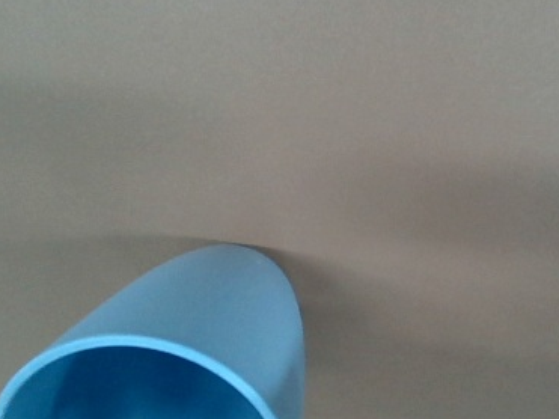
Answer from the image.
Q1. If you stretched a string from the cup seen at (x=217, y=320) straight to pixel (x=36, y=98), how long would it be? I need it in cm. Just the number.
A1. 12.9

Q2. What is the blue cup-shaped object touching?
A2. The blue cup-shaped object is touching a plain greyish-beige surface.

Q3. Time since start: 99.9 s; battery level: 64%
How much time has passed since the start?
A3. 99.9 s

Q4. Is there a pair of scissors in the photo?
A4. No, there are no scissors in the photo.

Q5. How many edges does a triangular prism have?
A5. Nine edges

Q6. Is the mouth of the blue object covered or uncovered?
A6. Uncovered

